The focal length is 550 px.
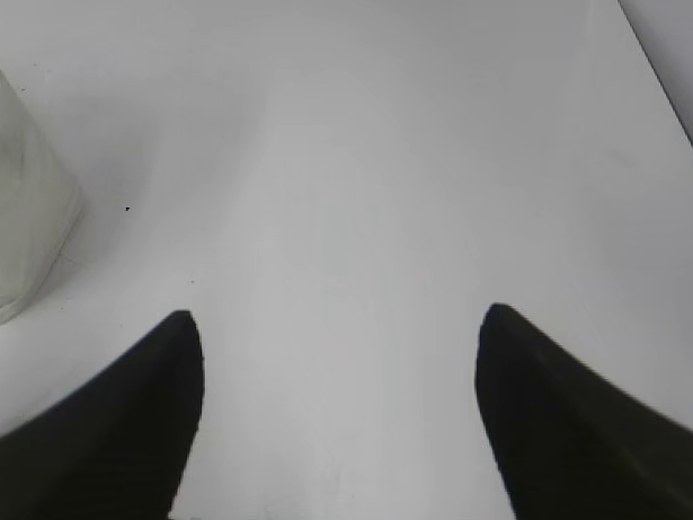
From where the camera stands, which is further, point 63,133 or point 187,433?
point 63,133

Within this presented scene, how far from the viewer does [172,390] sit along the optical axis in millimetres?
102

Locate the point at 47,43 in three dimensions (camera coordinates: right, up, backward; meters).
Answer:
(-0.282, 0.204, -0.520)

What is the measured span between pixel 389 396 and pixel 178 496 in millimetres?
128

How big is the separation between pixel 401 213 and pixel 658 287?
17.8 centimetres

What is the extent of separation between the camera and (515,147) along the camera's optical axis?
0.44 meters

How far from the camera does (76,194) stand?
0.40m

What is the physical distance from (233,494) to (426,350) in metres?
0.14

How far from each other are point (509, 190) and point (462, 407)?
0.17 m

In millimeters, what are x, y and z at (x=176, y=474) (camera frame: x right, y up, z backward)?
(-32, -40, -106)

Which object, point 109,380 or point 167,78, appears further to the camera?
point 167,78

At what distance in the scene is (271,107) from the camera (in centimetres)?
46.9

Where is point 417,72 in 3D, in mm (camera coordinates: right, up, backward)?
(64, 168, -489)

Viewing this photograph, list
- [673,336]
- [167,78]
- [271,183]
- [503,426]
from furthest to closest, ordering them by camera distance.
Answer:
[167,78]
[271,183]
[673,336]
[503,426]

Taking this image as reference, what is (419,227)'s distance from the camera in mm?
399

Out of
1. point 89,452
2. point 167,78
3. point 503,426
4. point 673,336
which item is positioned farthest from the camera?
point 167,78

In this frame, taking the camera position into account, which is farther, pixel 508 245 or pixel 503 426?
pixel 508 245

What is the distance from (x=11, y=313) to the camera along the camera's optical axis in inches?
14.39

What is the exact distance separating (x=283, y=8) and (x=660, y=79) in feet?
1.22

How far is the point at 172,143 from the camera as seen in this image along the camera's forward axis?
448 mm

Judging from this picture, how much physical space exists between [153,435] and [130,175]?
375 mm

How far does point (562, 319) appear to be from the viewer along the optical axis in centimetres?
35.8

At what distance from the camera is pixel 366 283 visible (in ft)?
1.23
